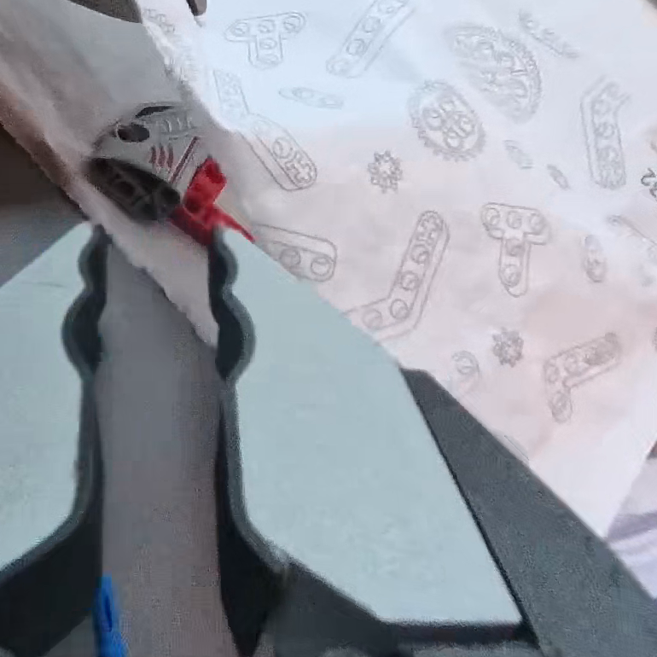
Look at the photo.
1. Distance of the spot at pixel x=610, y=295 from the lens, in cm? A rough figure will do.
18 cm.
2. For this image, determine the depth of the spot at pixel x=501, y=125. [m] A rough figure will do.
0.17 m.
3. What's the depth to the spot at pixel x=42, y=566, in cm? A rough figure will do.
6 cm.
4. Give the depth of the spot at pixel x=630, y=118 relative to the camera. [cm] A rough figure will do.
20 cm.
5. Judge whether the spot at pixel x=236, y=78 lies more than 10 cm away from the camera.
Yes.
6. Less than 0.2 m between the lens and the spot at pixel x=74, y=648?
Yes.
